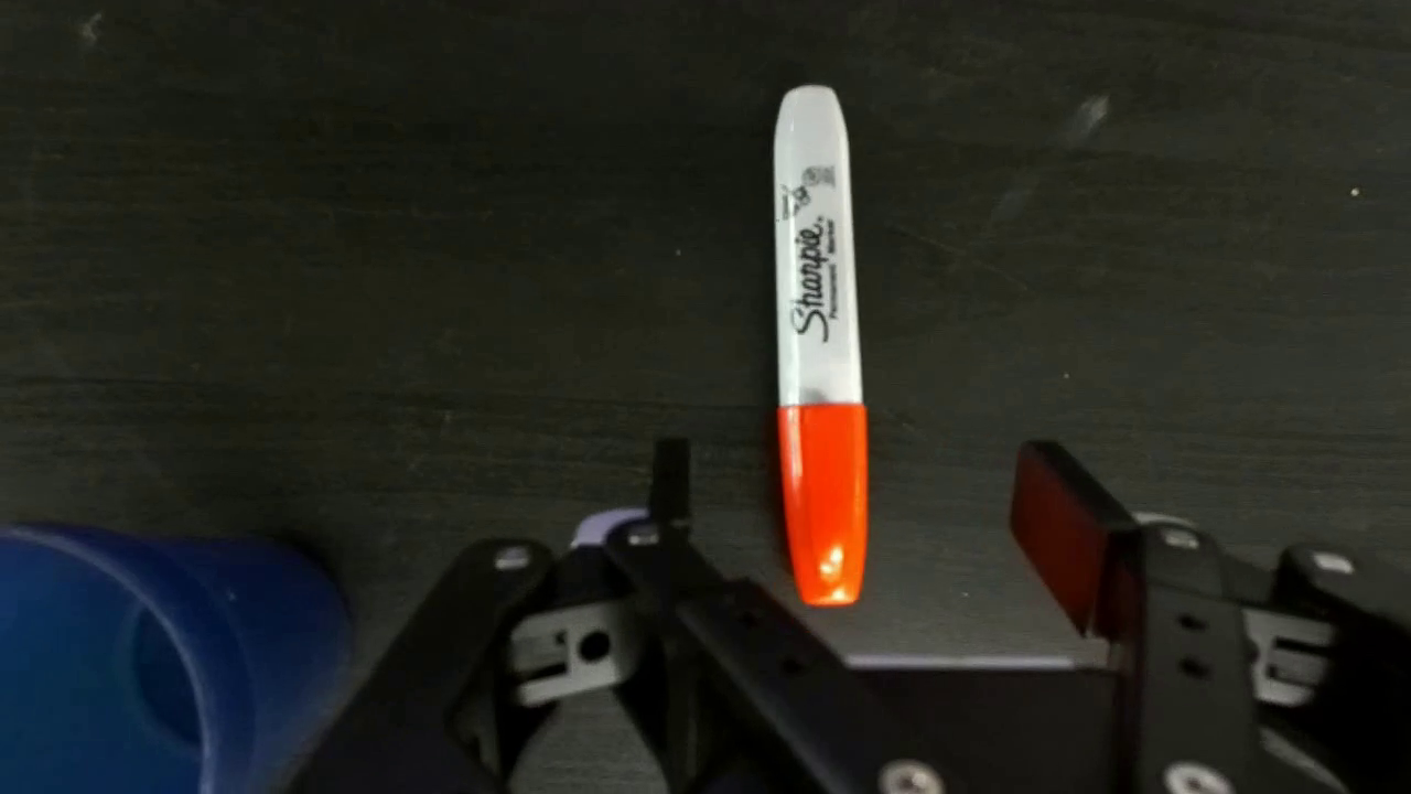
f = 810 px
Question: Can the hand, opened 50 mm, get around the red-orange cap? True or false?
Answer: True

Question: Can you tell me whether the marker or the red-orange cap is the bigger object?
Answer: The marker

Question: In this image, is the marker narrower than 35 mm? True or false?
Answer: True

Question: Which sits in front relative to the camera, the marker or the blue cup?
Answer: The blue cup

